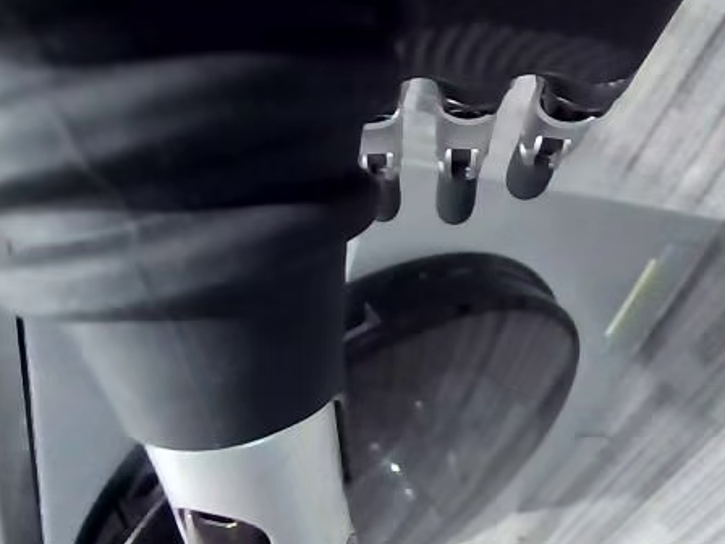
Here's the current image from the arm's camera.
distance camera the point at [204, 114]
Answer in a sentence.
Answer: The point at [204, 114] appears at a camera distance of 46 mm.
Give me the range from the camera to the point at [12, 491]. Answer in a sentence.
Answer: The range from the camera to the point at [12, 491] is 217 mm.
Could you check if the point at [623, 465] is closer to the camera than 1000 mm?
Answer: Yes
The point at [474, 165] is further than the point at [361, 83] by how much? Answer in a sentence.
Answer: The difference in camera distance, the point at [474, 165] minus the point at [361, 83], is 123 mm.
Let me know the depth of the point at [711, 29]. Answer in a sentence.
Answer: The distance between the lens and the point at [711, 29] is 551 mm.
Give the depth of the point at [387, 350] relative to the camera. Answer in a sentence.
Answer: Seen from the camera, the point at [387, 350] lies at a depth of 264 mm.
